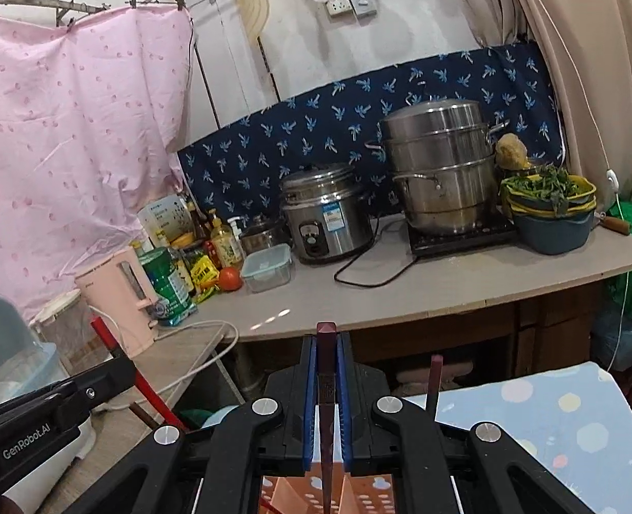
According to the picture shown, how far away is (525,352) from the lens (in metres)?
0.705

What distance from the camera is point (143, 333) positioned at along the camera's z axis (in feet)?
2.278

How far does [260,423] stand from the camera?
70mm

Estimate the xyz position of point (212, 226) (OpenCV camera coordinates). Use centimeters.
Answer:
(-36.6, -10.9, 108.8)

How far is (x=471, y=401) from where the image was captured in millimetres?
373

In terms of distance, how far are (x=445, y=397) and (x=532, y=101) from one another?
0.940 metres

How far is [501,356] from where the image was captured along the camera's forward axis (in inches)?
31.22

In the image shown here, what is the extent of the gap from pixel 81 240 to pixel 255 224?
62.0cm

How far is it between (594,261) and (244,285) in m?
0.953

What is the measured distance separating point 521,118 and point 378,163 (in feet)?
1.735

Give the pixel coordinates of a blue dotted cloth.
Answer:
[582,435]

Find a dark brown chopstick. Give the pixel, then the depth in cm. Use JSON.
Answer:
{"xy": [326, 347], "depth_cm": 11.3}

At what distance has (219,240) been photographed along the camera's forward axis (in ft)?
3.532

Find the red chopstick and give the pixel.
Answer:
(146, 388)

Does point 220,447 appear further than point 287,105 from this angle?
No

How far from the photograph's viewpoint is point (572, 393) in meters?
0.299

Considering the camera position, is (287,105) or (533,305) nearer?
(533,305)

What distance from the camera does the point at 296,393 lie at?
87 millimetres

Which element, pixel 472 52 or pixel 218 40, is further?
pixel 218 40

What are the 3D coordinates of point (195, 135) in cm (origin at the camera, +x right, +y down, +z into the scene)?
(-52.6, -52.9, 124.5)
